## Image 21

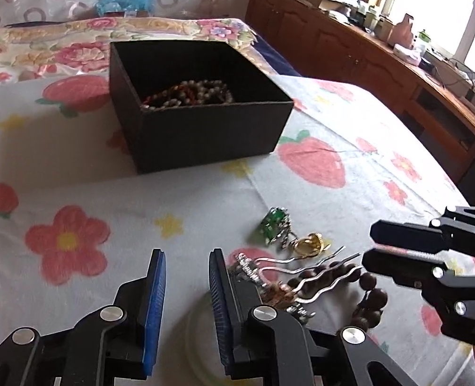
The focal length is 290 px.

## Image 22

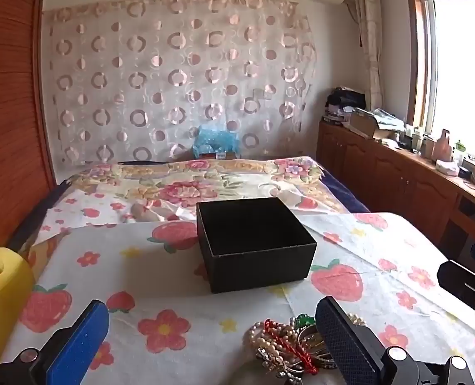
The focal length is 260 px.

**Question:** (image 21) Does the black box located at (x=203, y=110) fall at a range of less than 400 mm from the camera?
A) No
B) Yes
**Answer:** B

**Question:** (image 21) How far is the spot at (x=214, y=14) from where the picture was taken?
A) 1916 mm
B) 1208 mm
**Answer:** A

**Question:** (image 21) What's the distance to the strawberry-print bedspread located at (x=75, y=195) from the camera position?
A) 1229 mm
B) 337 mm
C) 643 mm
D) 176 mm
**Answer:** D

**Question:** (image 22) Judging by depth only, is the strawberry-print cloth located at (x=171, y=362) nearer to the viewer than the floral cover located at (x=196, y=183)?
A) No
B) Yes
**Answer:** B

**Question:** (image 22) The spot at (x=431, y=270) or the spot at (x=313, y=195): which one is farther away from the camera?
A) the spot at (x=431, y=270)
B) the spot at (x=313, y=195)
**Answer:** B

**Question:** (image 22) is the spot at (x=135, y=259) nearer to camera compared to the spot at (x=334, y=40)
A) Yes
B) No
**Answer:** A

